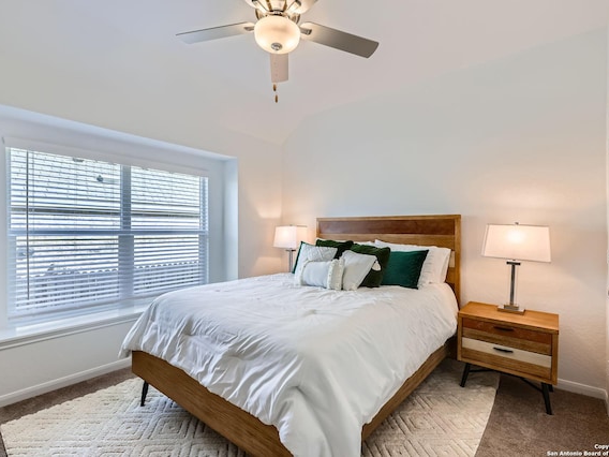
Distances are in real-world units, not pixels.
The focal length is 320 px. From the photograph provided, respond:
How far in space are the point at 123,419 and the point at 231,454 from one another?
84cm

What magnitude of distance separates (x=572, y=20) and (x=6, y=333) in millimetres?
4823

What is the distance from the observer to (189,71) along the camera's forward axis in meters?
2.85

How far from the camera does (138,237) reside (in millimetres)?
3376

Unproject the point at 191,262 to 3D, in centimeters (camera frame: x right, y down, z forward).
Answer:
(-138, 41, 389)

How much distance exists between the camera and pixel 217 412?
1695 millimetres

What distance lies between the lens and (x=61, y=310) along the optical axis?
281cm

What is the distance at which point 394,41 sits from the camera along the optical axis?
267 centimetres

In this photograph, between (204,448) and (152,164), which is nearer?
(204,448)

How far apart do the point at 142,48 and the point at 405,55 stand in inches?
86.5

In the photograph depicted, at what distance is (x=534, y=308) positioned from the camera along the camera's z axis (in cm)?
267

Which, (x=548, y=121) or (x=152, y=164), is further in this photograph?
(x=152, y=164)

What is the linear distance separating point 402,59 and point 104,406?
366cm

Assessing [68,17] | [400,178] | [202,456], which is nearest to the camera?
[202,456]

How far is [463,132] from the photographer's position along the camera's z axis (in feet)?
9.81

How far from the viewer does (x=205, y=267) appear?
4033mm

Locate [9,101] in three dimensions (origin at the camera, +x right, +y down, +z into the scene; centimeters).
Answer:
(-209, -90, 223)

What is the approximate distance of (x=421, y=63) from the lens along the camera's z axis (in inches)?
117

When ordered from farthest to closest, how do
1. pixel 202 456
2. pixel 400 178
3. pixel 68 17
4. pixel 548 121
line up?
1. pixel 400 178
2. pixel 548 121
3. pixel 68 17
4. pixel 202 456

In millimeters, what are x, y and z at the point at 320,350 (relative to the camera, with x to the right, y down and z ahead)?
(68, 540, 1431)

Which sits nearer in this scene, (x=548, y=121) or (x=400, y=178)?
(x=548, y=121)

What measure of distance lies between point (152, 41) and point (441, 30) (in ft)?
7.34

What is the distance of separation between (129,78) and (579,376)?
4284 millimetres
